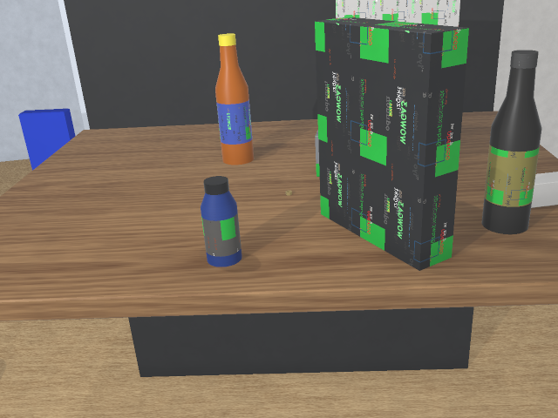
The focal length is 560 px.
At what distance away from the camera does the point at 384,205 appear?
27.29 inches

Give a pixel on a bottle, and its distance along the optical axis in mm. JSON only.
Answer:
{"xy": [221, 223], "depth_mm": 682}

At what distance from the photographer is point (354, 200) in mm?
747

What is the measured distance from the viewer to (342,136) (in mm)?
733

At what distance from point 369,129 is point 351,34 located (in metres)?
0.113

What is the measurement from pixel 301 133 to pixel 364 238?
51.1cm

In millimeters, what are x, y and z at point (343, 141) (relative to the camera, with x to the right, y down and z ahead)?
(84, -88, 735)

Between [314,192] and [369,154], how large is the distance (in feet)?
0.740

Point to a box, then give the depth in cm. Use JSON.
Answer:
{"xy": [551, 189], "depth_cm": 80.1}

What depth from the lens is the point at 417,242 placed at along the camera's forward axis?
0.659 m

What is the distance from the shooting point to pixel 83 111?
233.0cm

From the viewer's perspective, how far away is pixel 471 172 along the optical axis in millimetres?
948

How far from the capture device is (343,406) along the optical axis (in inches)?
61.93

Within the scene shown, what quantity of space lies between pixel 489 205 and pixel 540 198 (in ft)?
0.379

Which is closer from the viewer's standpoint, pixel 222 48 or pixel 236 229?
pixel 236 229

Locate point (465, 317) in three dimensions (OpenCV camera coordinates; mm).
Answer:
(534, 311, 1605)

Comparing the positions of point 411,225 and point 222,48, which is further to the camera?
point 222,48

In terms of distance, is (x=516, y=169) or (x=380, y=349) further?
(x=380, y=349)

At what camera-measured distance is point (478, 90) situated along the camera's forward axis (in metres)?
1.339
